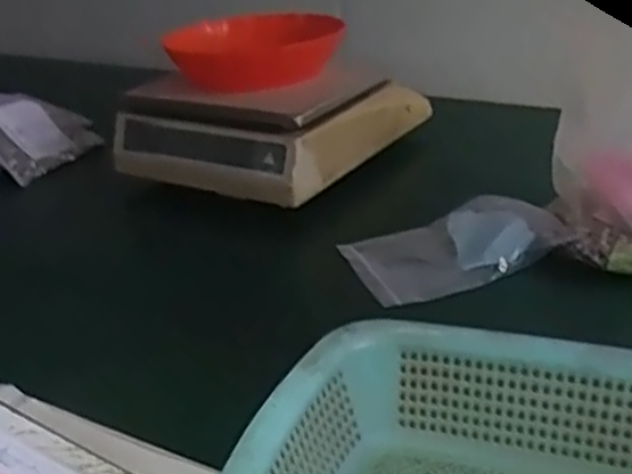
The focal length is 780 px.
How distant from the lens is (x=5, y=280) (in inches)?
35.69

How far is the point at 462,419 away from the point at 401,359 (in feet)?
0.165

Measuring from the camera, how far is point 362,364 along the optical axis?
1.459 feet

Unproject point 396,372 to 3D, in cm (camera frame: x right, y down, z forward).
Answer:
(4.7, 7.8, 45.4)

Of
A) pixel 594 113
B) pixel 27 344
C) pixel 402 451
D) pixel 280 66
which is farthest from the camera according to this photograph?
pixel 27 344

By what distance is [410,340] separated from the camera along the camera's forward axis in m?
0.448

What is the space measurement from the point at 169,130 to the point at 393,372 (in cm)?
48.1

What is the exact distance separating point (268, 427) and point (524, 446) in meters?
0.155

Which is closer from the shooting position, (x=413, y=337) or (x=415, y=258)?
(x=413, y=337)

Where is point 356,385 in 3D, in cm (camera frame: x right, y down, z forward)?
(2.3, 8.5, 44.7)

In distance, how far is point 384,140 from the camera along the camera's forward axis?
882 mm

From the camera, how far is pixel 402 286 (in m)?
0.663

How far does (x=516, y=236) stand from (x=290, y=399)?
350 mm

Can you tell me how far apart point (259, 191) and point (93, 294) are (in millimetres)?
300

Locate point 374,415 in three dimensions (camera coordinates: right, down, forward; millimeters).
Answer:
(34, 104, 459)

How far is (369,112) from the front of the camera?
82.8 cm

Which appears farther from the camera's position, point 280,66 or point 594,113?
point 280,66

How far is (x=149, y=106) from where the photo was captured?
0.853 metres

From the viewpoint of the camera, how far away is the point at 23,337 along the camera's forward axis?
91.8cm

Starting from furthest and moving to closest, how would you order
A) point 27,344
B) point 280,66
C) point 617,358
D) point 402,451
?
point 27,344 → point 280,66 → point 402,451 → point 617,358

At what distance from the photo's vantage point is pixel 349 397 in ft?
1.465

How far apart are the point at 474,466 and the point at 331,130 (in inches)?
16.39

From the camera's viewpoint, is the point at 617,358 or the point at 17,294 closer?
the point at 617,358
